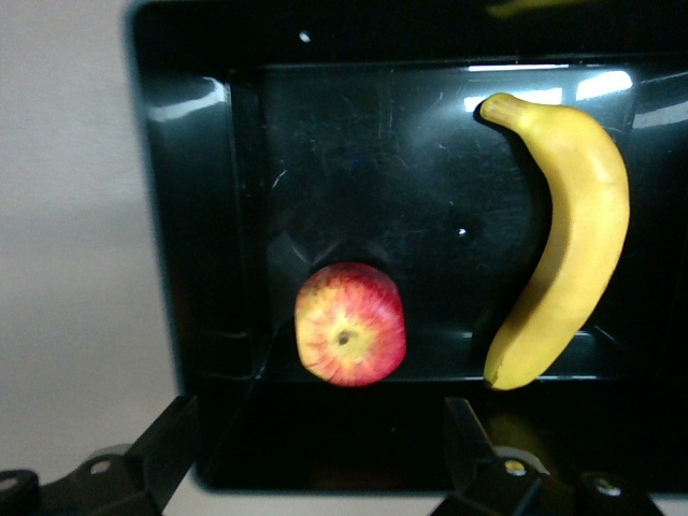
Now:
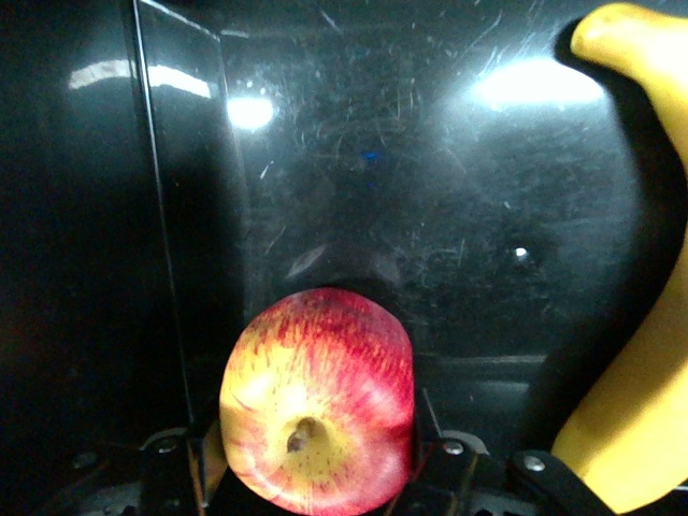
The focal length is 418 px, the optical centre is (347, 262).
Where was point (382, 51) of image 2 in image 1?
[375, 115]
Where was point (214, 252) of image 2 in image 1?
[271, 237]
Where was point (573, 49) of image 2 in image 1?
[481, 116]
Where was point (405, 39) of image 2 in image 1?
[388, 108]
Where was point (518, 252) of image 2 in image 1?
[460, 231]
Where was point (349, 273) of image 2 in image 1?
[357, 248]
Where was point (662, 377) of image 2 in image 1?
[540, 298]
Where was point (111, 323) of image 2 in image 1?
[220, 278]
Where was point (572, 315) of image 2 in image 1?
[494, 269]
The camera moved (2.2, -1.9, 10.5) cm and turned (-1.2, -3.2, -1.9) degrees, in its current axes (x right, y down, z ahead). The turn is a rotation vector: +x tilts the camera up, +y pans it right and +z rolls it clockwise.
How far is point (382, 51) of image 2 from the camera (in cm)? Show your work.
Same point in image 1: (375, 115)
Lens distortion: small
Without the rotation = (375, 115) rotated by (1.2, 3.2, 1.9) degrees = (404, 106)
Parallax in y = 106 − 51 = 55 px
Pixels from centre = 106 − 262 = -156 px
Depth = (focal length × move down − pixels from centre × move ahead) ÷ parallax = (418 × (-1.9) − (-156) × 10.5) ÷ 55 = (-794.2 − (-1638)) ÷ 55 = 843.8 ÷ 55 = 15.3 cm
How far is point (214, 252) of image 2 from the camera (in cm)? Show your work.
Same point in image 1: (271, 237)
Lens distortion: small
Without the rotation = (271, 237) rotated by (1.2, 3.2, 1.9) degrees = (296, 226)
Parallax in x = 296 − 214 = 82 px
Pixels from centre = 296 − 347 = -51 px
Depth = (focal length × move right − pixels from centre × move ahead) ÷ parallax = (418 × 2.2 − (-51) × 10.5) ÷ 82 = (919.6 − (-535.5)) ÷ 82 = 1455.1 ÷ 82 = 17.7 cm
